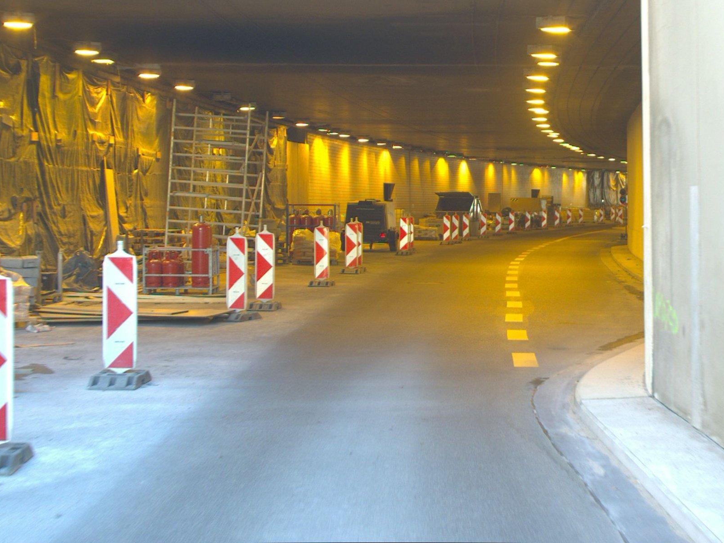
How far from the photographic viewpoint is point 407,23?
79.5 feet

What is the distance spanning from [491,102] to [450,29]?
725 inches

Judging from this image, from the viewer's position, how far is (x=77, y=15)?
23869 mm

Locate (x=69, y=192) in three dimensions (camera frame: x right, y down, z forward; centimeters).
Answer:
(-536, -143, 2843)

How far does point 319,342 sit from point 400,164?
2222 inches

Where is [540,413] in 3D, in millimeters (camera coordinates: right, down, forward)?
(1430, 1135, 12438)

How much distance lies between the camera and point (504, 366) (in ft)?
53.0

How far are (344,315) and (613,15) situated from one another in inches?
228

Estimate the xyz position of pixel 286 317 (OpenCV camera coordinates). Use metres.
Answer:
(-1.09, 0.66, 22.27)

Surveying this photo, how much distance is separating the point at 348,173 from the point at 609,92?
1003 inches

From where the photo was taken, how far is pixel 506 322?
2209cm

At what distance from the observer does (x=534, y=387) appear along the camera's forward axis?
46.7 ft

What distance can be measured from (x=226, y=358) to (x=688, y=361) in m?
6.60

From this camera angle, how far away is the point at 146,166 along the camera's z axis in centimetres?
3454

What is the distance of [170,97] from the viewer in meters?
36.5

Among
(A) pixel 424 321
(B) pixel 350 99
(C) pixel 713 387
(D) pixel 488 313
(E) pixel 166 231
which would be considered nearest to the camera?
(C) pixel 713 387

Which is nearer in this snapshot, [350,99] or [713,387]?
[713,387]

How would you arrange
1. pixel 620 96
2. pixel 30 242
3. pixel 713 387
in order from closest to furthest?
pixel 713 387 < pixel 30 242 < pixel 620 96

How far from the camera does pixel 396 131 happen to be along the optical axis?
63.3m

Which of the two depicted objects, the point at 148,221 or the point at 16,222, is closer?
the point at 16,222

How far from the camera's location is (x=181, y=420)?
11.9 meters

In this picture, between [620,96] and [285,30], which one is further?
[620,96]

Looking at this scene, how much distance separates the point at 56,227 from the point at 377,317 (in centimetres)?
758
